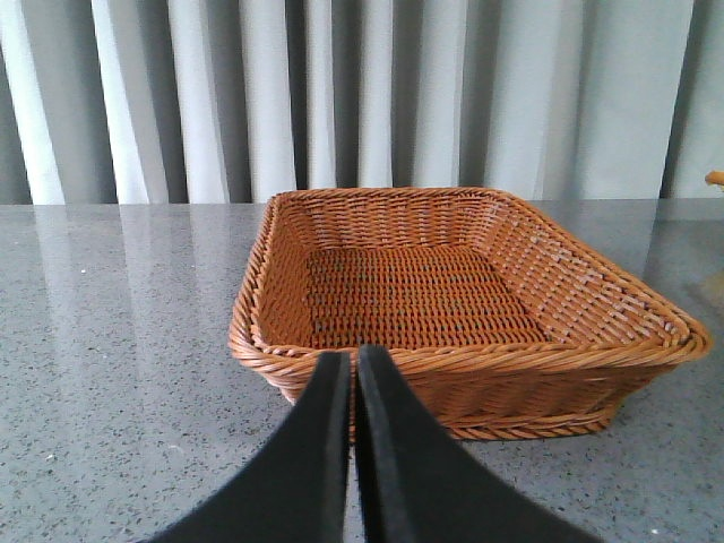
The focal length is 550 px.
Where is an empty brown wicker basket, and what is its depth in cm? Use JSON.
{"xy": [475, 367], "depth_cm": 25.6}
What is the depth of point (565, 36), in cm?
72.9
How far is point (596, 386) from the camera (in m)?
0.282
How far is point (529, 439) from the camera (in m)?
0.311
